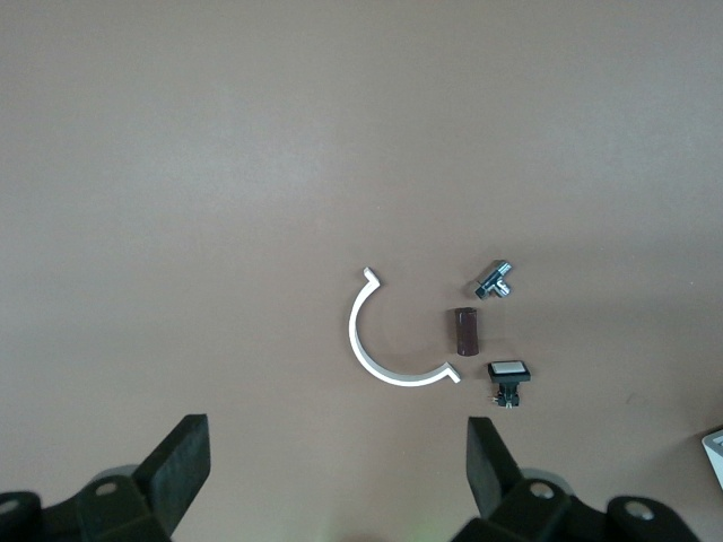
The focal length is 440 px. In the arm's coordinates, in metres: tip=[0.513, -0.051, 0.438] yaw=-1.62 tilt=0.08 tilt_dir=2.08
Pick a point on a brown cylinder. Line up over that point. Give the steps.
Brown cylinder: pixel (465, 316)
Going straight down, the gripper lands at: (381, 278)
Gap right in the image ≈ 0.114 m
Gap up in the image ≈ -0.049 m
Image right, in the arm's axes = (cos(yaw), sin(yaw)) = (cos(-1.62), sin(-1.62)) = (-0.049, -0.999)
Image up, in the arm's axes = (-sin(yaw), cos(yaw)) = (0.999, -0.049)
Move = gap right × image right + gap up × image up = 0.114 × (-0.049, -0.999) + (-0.049) × (0.999, -0.049) = (-0.055, -0.111) m
Goal = tip + move = (0.513, -0.051) + (-0.055, -0.111) = (0.458, -0.162) m
Length of the move = √((-0.055)² + (-0.111)²) = 0.124 m
Lined up already (within 0.02 m)? 0.124 ≥ 0.02, so no
